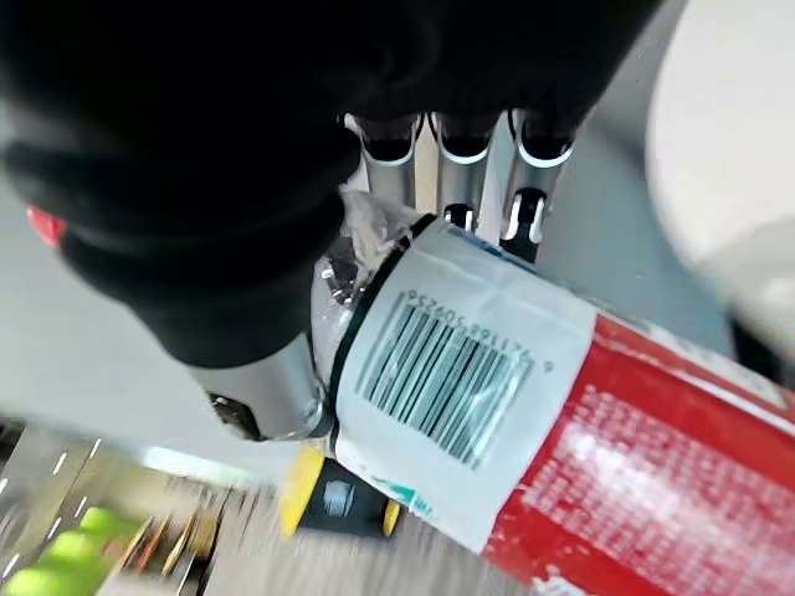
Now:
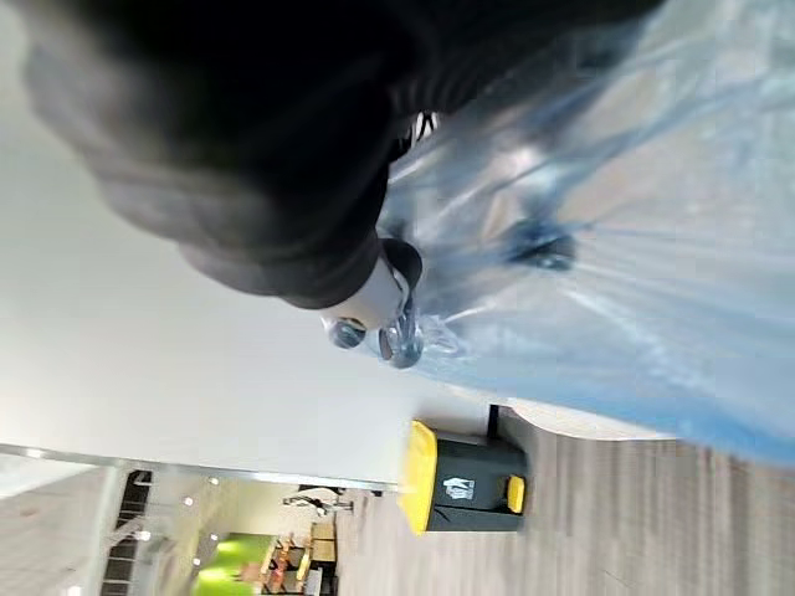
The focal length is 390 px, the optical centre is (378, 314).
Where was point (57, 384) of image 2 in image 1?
out of view
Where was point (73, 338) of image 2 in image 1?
out of view
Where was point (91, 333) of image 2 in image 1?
out of view
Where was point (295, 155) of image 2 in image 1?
on the gripper
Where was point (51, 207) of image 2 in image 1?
out of view
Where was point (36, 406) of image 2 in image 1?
out of view
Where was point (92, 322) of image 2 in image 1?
out of view
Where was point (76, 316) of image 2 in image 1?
out of view
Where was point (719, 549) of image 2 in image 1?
out of view
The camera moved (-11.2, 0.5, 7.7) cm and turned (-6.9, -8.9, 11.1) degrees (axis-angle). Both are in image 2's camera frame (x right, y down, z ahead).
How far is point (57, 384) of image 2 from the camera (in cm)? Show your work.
In image 1: out of view, so can't triangulate
Estimated depth: about 133.9 cm
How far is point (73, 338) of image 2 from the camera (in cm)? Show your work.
In image 1: out of view, so can't triangulate
Estimated depth: about 135.2 cm
